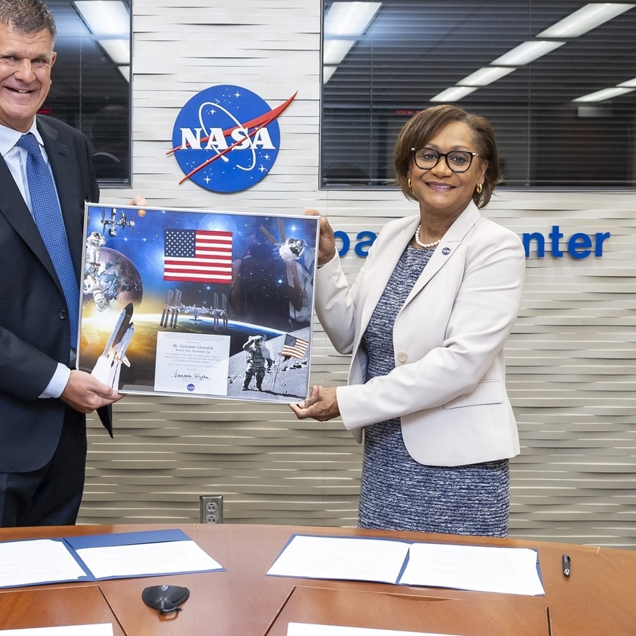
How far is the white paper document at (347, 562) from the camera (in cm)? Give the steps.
Opposite edges: (279, 554), (404, 563)
Physical span ≈ 27.9 cm
Apparent span = √((404 - 279)² + (563 - 554)²) = 125 px
Focal length ≈ 850 px
Depth = focal length × physical span / apparent span = 850 × 27.9 / 125 = 189.7 cm
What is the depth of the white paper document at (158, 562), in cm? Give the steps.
Opposite edges: (76, 550), (222, 569)
Physical span ≈ 32.5 cm
Apparent span = √((222 - 76)² + (569 - 550)²) = 147 px
Depth = focal length × physical span / apparent span = 850 × 32.5 / 147 = 187.9 cm
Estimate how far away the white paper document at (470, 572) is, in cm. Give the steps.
Opposite edges: (406, 564), (539, 572)
Physical span ≈ 28.7 cm
Apparent span = √((539 - 406)² + (572 - 564)²) = 133 px
Depth = focal length × physical span / apparent span = 850 × 28.7 / 133 = 183.4 cm
